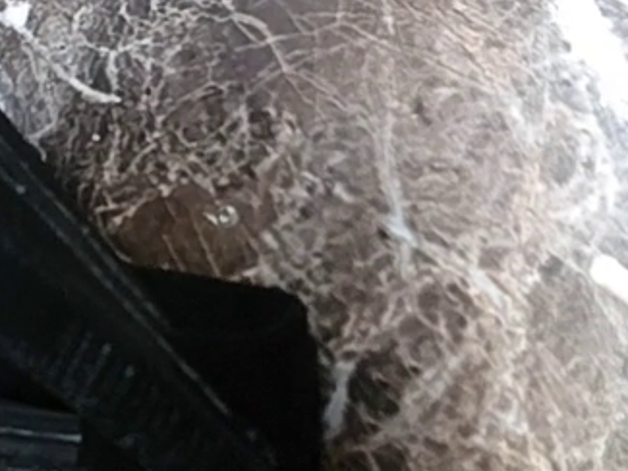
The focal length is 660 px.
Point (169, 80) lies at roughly 10.9 cm from the camera.
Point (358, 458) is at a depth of 9.1 cm.
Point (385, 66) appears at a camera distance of 9.7 cm.
